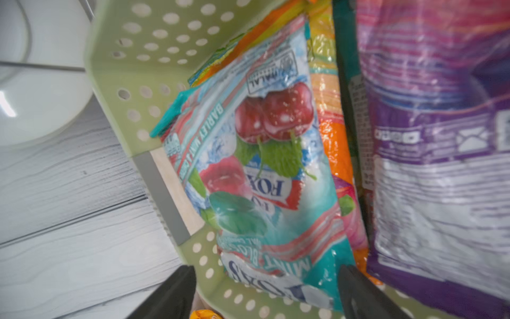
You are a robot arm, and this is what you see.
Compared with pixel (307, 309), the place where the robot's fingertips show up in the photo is higher.
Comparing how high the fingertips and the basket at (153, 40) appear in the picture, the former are lower.
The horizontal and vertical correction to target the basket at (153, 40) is 6.6 cm to the left and 10.4 cm up.
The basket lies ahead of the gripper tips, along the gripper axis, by 6.7 cm.
